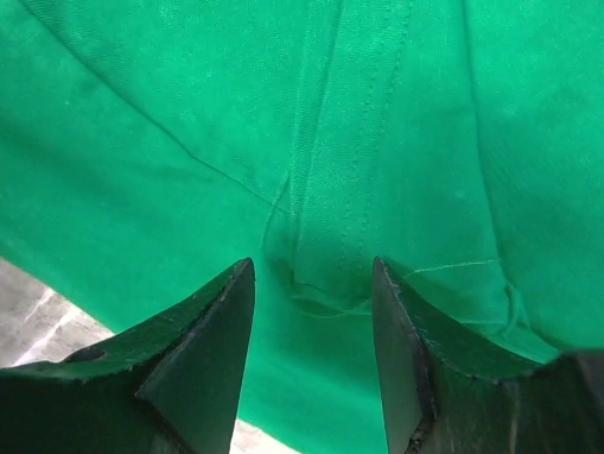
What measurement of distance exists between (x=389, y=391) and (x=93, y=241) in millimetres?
129

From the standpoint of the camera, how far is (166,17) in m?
0.154

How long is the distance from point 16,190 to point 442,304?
16.2 centimetres

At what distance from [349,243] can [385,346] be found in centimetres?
5.7

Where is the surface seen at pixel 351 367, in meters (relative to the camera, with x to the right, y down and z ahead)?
(0.018, 0.052, 0.172)

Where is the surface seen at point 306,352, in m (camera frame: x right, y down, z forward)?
(0.002, 0.046, 0.173)

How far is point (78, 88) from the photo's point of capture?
166mm

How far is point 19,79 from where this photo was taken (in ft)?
0.547

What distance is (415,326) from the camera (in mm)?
90

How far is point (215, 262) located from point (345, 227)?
50 mm

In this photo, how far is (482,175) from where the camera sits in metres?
0.151

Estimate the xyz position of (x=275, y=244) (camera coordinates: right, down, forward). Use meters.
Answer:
(-0.009, 0.006, 0.167)

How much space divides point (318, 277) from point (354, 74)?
0.231 ft

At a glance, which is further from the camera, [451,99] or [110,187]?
[110,187]

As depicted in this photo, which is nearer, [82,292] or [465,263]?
[465,263]

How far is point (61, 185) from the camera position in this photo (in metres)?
0.176

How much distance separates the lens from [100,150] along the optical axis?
0.169 m

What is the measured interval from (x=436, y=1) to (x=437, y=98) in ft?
0.096

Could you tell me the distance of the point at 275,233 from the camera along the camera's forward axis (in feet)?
0.546

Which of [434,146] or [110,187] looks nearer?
[434,146]

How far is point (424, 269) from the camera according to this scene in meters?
0.161
